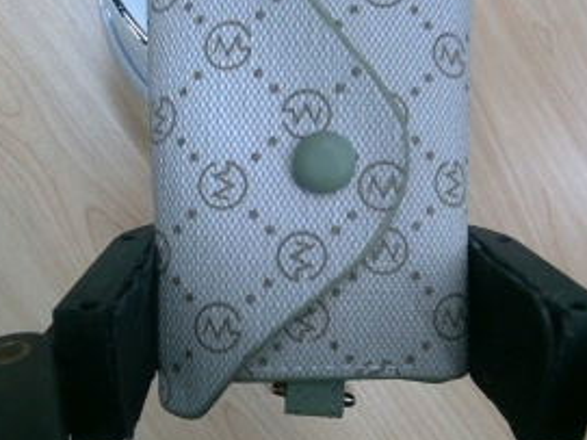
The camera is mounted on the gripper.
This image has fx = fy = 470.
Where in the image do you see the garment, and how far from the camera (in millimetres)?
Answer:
not found
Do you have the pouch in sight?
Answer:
yes
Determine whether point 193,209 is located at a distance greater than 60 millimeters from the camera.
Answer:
yes
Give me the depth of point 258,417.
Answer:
236 millimeters
